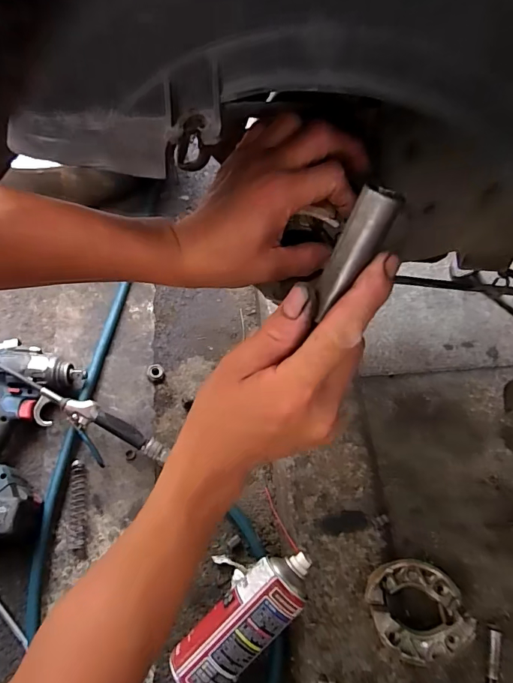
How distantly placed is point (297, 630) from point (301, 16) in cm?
52.3

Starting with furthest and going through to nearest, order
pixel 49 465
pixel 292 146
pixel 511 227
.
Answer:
pixel 49 465
pixel 511 227
pixel 292 146

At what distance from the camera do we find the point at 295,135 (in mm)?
311

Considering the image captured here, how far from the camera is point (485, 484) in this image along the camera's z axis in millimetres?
539

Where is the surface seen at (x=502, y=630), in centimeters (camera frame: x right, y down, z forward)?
(26.6, 32.0, 45.9)

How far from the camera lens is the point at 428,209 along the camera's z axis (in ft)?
1.279

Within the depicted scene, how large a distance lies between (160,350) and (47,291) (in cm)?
20.9

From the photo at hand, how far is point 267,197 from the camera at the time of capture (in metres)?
0.303

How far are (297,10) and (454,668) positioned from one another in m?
0.586

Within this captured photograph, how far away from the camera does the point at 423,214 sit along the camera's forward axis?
0.390m

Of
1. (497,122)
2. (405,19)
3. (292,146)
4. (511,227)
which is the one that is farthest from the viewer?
(511,227)

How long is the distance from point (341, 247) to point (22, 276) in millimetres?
221

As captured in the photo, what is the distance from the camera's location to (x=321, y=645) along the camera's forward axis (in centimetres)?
43.7

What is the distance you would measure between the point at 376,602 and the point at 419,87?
46.2 centimetres

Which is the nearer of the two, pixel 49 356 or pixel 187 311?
pixel 49 356

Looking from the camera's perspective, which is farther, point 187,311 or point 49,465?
point 187,311

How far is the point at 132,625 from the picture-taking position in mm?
252

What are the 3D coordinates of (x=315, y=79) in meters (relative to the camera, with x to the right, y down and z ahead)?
(0.026, -0.121, 0.222)

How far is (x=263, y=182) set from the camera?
305 mm

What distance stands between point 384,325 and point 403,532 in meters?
0.280

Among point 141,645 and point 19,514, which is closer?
point 141,645

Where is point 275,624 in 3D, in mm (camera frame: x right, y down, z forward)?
(18, 295, 411)

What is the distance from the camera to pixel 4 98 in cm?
28.8
